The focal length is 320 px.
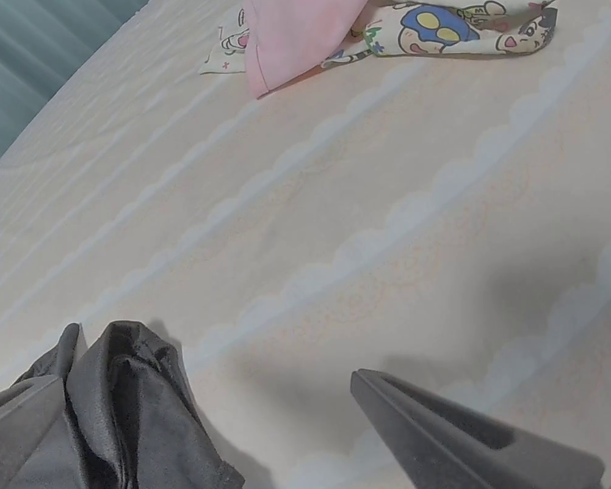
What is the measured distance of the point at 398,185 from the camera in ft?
0.530

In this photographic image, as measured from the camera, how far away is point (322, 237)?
0.165 m

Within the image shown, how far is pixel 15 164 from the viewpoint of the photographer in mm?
608

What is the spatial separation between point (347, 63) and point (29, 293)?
1.275ft

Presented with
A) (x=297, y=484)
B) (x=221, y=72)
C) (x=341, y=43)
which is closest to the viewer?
(x=297, y=484)

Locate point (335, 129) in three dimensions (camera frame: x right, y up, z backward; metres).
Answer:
(0.021, 0.070, -0.193)

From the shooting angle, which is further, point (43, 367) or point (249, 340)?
point (43, 367)

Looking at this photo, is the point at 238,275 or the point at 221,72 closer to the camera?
the point at 238,275

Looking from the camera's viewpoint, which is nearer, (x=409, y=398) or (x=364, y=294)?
(x=409, y=398)

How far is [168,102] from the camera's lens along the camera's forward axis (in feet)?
1.014

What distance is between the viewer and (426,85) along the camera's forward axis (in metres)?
0.181

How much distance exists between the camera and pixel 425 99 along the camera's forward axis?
177mm

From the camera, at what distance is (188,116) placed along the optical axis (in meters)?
0.275

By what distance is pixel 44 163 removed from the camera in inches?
17.49

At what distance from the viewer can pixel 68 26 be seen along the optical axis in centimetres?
87.5

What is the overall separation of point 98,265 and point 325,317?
0.201 metres

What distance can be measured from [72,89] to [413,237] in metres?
0.954

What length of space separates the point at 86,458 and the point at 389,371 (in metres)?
0.162

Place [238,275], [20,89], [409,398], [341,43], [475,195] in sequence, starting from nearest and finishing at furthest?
1. [409,398]
2. [475,195]
3. [238,275]
4. [341,43]
5. [20,89]

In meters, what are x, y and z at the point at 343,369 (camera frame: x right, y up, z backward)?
(0.018, -0.052, -0.134)

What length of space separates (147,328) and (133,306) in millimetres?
35

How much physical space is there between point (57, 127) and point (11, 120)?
985 millimetres

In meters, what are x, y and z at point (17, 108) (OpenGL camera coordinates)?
(-1.287, 0.639, -0.971)
